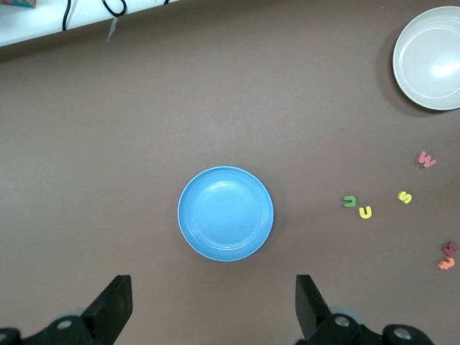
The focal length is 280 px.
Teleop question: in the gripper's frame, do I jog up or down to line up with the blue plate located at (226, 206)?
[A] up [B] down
[B] down
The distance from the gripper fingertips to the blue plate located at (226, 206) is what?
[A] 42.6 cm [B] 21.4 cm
[A] 42.6 cm
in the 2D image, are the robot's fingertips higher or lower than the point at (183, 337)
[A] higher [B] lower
[A] higher
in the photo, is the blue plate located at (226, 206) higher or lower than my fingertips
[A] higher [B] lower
[A] higher
